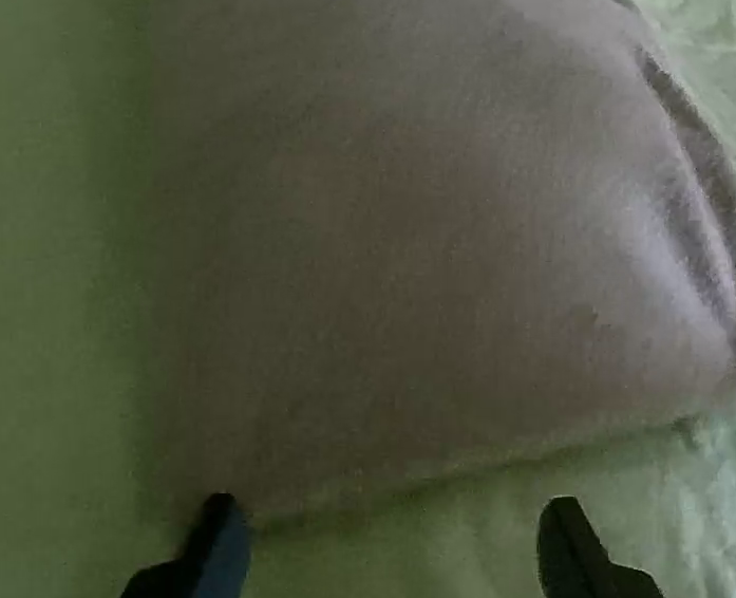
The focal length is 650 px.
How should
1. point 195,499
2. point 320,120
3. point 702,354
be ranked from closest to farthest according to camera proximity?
point 195,499 → point 320,120 → point 702,354

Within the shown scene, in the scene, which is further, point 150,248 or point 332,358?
point 150,248

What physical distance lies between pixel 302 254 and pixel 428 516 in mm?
72

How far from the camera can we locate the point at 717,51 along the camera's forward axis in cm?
46.0

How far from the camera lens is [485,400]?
0.144 meters

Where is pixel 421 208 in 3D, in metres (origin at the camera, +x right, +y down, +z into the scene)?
(0.012, -0.021, 0.148)

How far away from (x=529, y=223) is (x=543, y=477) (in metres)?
0.071

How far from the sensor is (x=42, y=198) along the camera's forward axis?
16.3 centimetres

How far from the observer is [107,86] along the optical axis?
190 mm

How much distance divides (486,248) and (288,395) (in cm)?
5.9

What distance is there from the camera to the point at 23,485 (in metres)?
0.126

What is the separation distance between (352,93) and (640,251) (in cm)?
9.6

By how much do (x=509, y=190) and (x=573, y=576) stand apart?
101 millimetres

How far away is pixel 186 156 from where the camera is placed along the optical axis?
15.0 cm

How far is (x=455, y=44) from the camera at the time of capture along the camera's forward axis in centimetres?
17.0

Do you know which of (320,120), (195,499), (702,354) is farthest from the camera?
(702,354)

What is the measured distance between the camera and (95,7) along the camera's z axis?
0.211m

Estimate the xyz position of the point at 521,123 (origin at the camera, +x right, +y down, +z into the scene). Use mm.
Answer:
(41, -48, 170)

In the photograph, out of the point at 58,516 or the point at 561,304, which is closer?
the point at 58,516

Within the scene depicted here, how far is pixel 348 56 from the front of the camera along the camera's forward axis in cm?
15.5

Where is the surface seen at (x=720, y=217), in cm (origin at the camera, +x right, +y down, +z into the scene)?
(13.3, -3.3, 22.0)

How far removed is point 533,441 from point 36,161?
0.156m
